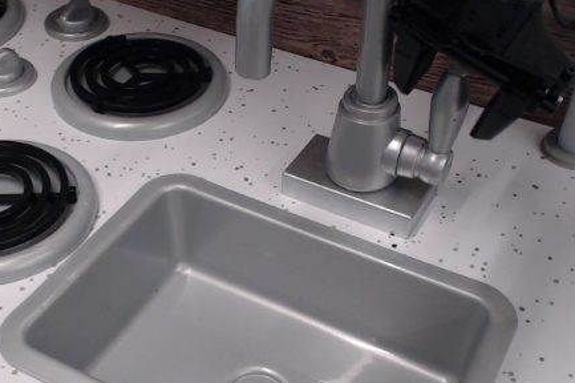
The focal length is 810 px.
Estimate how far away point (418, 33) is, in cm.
42.2
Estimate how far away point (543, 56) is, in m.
0.40
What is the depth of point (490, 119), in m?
0.44
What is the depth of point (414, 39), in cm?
42.4
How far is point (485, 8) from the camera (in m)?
0.38
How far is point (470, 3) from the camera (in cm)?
38.7
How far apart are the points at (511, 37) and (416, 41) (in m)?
0.05
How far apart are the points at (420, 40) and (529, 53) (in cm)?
5.5
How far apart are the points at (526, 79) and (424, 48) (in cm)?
5.6
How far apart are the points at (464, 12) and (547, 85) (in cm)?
6.3
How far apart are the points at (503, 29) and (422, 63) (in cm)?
7.6
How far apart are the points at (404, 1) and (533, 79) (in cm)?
7.8
